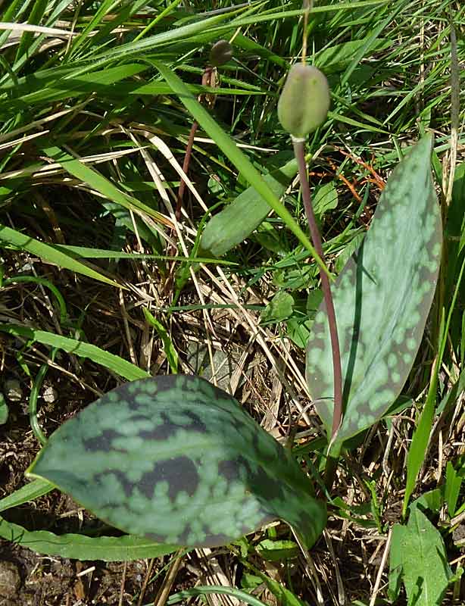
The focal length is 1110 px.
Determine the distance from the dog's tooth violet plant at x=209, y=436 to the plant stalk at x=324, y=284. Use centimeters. 5.2 centimeters.
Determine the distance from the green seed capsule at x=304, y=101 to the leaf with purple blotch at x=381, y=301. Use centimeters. 9.2 centimeters.
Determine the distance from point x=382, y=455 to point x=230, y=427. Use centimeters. 7.9 centimeters.
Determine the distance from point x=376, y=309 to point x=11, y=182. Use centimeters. 12.5 centimeters.
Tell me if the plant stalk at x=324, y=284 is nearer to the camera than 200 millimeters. No.
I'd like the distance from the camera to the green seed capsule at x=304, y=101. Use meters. 0.266 meters.
